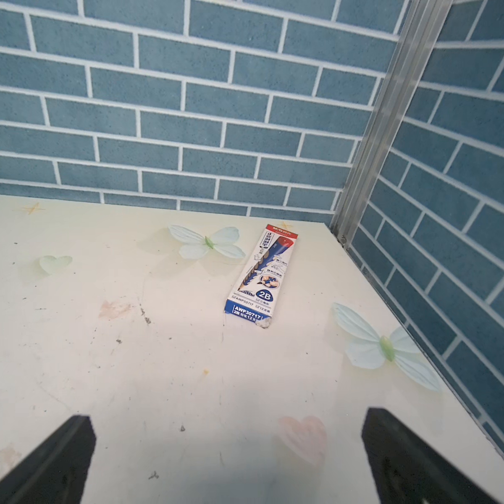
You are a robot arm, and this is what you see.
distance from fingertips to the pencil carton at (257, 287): 22.2 cm
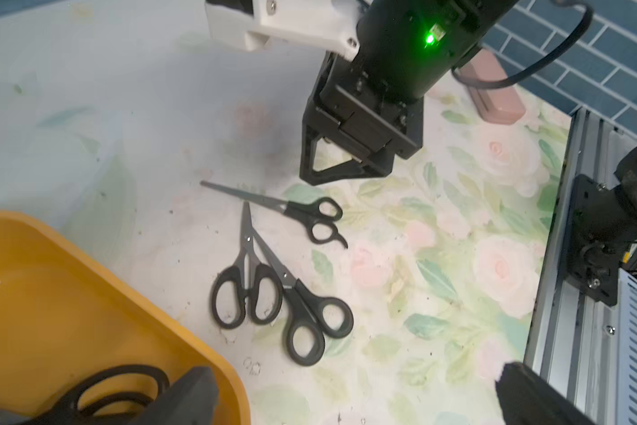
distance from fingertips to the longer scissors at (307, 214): 23.8 cm
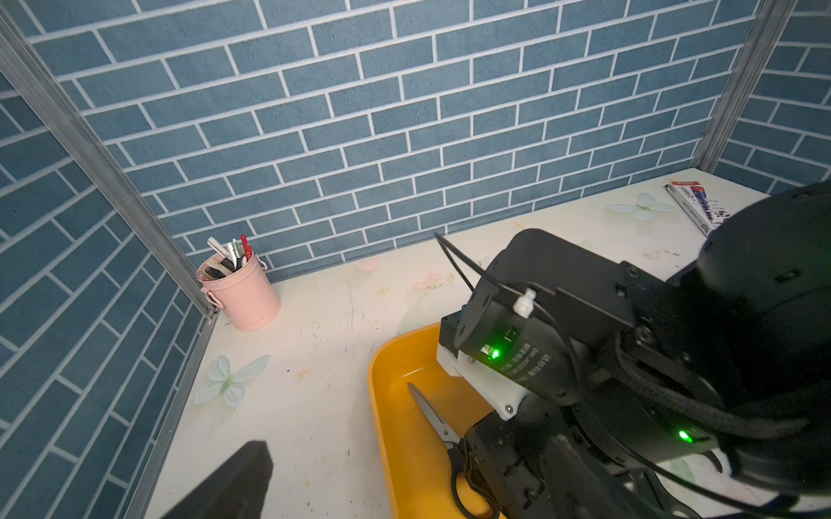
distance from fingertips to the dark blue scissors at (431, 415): 27.9 cm
